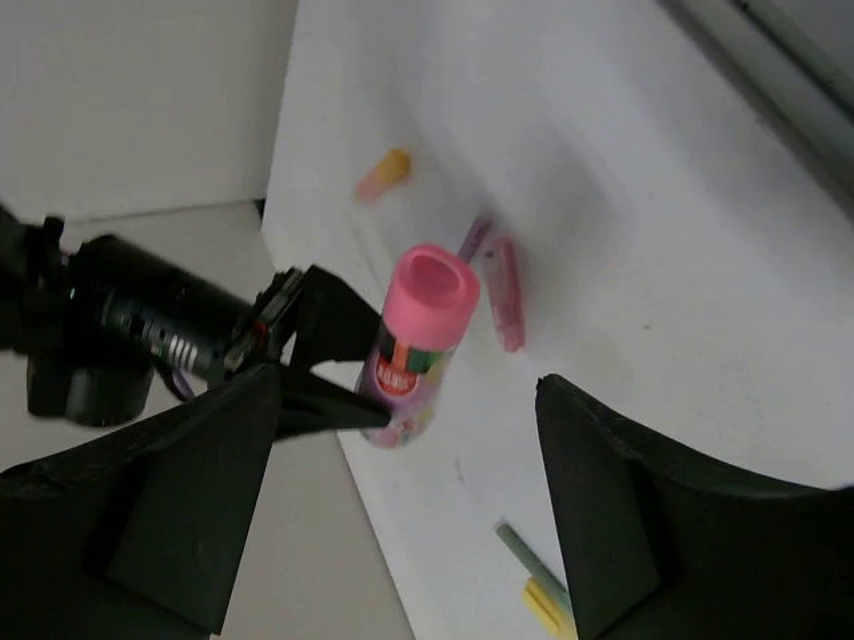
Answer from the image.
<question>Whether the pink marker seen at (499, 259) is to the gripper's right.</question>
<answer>Yep.</answer>
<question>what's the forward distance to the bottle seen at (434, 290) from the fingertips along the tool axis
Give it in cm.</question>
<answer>8.1 centimetres.</answer>
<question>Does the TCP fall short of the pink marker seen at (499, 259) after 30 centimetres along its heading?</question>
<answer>Nope.</answer>
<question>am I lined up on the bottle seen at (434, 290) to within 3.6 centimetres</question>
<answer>Nope.</answer>
